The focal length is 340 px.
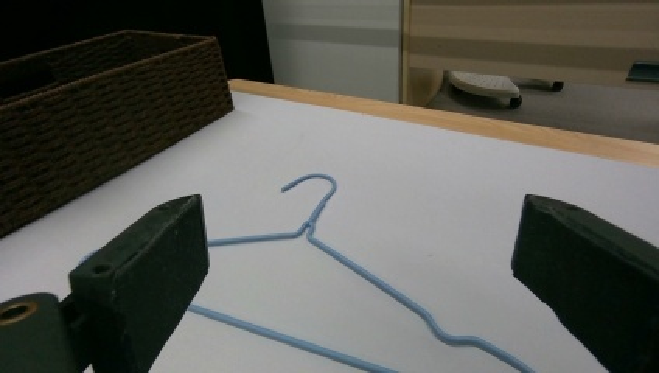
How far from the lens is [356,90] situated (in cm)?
165.5

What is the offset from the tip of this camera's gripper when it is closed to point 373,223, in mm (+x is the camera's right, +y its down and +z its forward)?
(34, 29, 214)

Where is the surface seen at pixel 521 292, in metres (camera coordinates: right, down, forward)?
(0.143, 0.080, 0.250)

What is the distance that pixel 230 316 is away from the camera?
26.0cm

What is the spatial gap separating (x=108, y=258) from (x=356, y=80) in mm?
1658

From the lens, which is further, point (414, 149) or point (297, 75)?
point (297, 75)

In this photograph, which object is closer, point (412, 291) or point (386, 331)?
point (386, 331)

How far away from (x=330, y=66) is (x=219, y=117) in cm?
119.7

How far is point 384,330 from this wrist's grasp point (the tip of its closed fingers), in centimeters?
16.1

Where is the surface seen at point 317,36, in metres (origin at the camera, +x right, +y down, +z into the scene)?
(-0.052, -0.706, 1.590)

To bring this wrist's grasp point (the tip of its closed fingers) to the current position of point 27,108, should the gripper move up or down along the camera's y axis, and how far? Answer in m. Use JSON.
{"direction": "up", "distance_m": 0.089}

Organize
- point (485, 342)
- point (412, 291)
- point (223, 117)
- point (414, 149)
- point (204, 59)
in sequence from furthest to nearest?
point (223, 117)
point (204, 59)
point (414, 149)
point (412, 291)
point (485, 342)

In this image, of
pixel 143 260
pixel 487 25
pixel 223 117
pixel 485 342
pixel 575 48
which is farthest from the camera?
pixel 487 25

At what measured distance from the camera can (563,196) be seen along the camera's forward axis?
0.328 metres

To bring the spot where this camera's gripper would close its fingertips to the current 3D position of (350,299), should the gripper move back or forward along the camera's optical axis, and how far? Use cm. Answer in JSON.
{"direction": "forward", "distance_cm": 14.9}

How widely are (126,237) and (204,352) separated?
0.208 meters

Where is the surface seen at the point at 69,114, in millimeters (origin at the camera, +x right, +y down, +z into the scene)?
(-296, -82, 383)

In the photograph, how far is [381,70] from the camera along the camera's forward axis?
154.4 cm

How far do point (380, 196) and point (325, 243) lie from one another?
0.084 meters

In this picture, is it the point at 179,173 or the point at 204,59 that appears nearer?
the point at 179,173

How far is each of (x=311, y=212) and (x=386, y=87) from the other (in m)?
1.351

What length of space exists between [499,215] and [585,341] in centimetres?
26.6

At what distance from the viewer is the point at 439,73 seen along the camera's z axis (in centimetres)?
187.5

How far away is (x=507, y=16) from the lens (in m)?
1.202

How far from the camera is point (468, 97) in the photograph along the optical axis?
6.106ft

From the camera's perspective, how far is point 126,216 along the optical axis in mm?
373

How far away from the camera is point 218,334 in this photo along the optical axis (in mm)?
248
